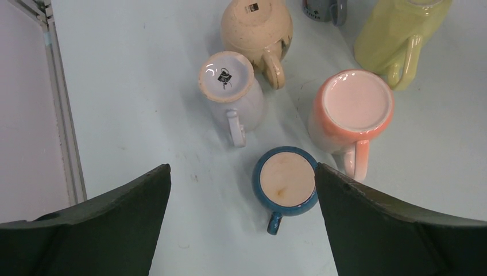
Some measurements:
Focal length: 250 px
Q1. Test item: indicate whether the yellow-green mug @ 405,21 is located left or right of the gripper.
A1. right

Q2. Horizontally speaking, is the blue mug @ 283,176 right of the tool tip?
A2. yes

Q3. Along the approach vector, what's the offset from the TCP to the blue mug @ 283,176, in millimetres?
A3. approx. 67mm

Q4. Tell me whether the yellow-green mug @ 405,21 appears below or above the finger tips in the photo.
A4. above

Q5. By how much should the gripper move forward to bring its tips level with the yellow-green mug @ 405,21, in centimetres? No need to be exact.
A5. approx. 19cm

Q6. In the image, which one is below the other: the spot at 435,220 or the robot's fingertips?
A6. the spot at 435,220

